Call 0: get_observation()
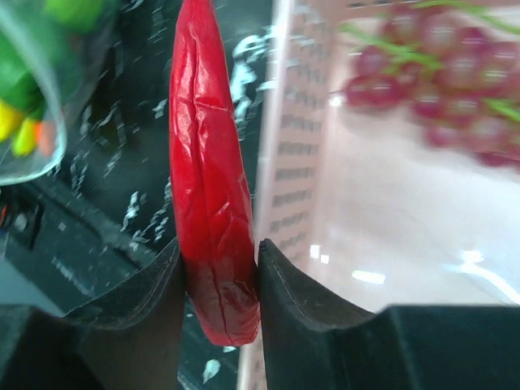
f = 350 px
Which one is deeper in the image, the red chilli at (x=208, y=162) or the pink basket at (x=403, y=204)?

the pink basket

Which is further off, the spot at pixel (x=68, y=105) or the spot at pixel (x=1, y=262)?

the spot at pixel (x=1, y=262)

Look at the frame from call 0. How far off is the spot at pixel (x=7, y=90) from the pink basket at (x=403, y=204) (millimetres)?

296 millimetres

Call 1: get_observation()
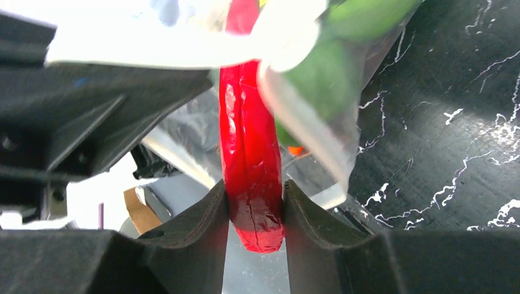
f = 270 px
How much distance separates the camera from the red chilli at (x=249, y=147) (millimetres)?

107 millimetres

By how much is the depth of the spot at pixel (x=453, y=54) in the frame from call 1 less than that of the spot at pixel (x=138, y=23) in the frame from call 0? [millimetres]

121 millimetres

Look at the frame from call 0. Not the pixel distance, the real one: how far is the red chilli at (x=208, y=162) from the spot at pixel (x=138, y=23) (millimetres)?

277 millimetres

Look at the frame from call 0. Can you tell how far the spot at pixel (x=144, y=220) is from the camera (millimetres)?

337 millimetres

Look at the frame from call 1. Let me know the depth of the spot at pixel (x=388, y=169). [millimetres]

260 millimetres

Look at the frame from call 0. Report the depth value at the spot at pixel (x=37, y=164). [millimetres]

272 millimetres

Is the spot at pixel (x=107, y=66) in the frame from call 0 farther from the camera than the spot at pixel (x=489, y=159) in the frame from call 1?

yep

